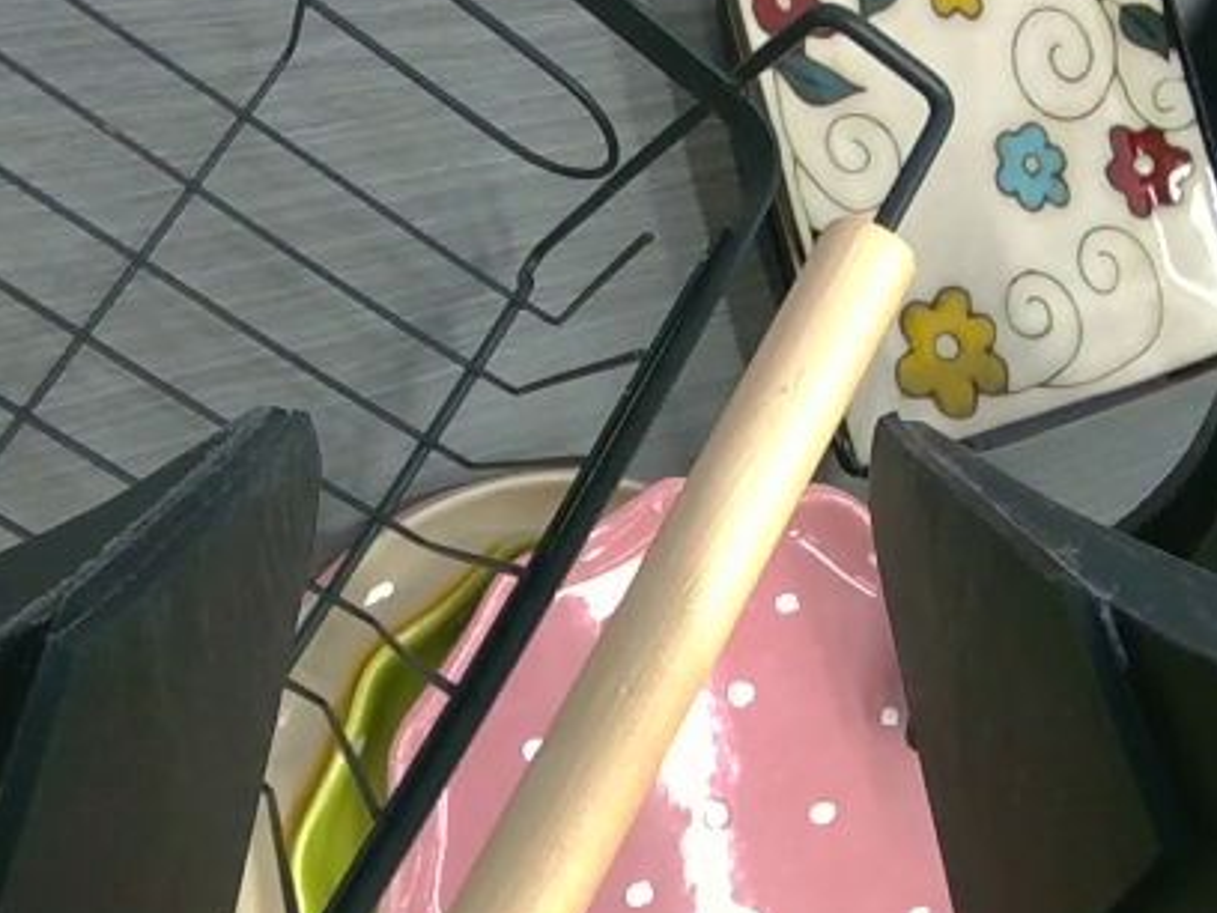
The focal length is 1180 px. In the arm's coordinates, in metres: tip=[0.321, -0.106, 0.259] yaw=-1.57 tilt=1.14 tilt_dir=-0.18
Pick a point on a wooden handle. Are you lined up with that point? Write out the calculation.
Wooden handle: at (544, 860)
Where the gripper would land if lowered vertically: (321, 517)
Error right in the image ~ 0.007 m
Error up in the image ~ -0.059 m
Image right, in the arm's axes = (cos(yaw), sin(yaw)) = (cos(-1.57), sin(-1.57)) = (0.001, -1.000)
Image up, in the arm's axes = (-sin(yaw), cos(yaw)) = (1.000, 0.001)
Move = error right * image right + error up * image up = 0.007 * (0.001, -1.000) + (-0.059) * (1.000, 0.001) = (-0.059, -0.007) m
Goal = tip + move = (0.321, -0.106) + (-0.059, -0.007) = (0.262, -0.113) m
Distance to move = sqrt((-0.059)**2 + (-0.007)**2) = 0.059 m
Lined up (within 0.02 m)? 0.059 >= 0.02, so no
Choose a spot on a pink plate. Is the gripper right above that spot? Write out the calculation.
Pink plate: at (777, 875)
Where the gripper would land if lowered vertically: (321, 517)
Error right in the image ~ 0.126 m
Error up in the image ~ -0.103 m
Image right, in the arm's axes = (cos(yaw), sin(yaw)) = (cos(-1.57), sin(-1.57)) = (0.001, -1.000)
Image up, in the arm's axes = (-sin(yaw), cos(yaw)) = (1.000, 0.001)
Move = error right * image right + error up * image up = 0.126 * (0.001, -1.000) + (-0.103) * (1.000, 0.001) = (-0.103, -0.126) m
Goal = tip + move = (0.321, -0.106) + (-0.103, -0.126) = (0.218, -0.232) m
Distance to move = sqrt((-0.103)**2 + (-0.126)**2) = 0.163 m
Lined up (within 0.02 m)? 0.163 >= 0.02, so no
